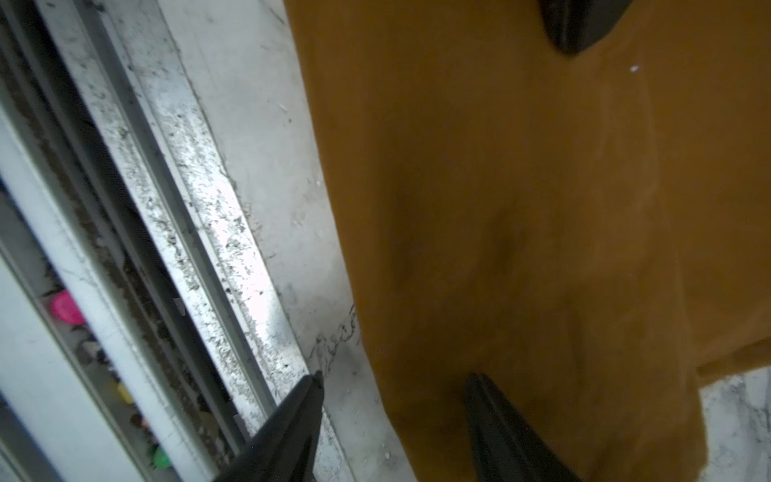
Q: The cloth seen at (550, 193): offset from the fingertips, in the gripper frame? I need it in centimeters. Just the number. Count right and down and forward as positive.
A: (5.6, -5.7, 3.7)
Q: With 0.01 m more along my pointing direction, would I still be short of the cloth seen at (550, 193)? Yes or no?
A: Yes
